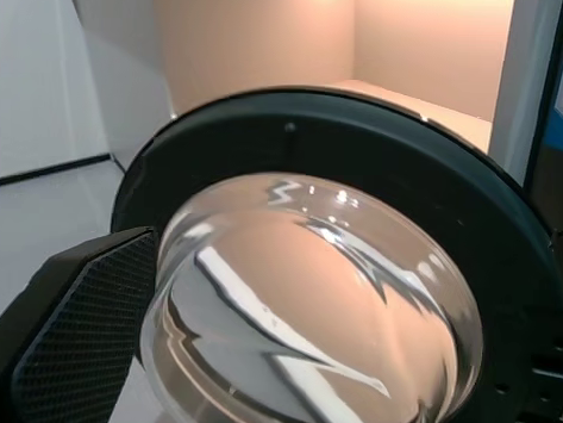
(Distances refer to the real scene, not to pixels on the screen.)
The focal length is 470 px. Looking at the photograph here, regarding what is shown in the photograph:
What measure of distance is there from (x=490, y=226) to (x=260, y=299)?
176mm

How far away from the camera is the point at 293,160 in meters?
0.32

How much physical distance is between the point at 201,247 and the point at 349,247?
11.5 cm

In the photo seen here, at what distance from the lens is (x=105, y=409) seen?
0.09m

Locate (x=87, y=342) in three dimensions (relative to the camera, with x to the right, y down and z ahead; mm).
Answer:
(-34, 23, 84)

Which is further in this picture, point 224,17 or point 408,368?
point 224,17

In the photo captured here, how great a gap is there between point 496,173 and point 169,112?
0.76 meters

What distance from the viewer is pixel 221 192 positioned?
1.163 feet

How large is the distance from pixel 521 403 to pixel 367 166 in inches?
9.40

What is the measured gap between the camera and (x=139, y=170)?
0.38m

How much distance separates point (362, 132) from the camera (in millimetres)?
301

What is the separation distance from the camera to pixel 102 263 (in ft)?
0.29

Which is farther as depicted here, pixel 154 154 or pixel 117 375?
pixel 154 154

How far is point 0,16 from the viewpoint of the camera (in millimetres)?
1281

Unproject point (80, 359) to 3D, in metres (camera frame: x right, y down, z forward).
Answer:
(-0.034, 0.025, 0.082)

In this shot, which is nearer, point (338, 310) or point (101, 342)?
point (101, 342)

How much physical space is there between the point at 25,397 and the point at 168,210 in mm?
319

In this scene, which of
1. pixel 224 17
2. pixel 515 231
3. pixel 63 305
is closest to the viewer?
pixel 63 305

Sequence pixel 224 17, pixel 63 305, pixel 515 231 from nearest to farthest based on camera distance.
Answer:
pixel 63 305 < pixel 515 231 < pixel 224 17

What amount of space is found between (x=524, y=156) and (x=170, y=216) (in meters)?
0.28

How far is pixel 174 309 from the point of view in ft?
1.34

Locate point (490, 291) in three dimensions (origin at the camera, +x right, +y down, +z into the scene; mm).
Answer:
(150, 57, 330)

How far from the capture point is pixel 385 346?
1.145 feet
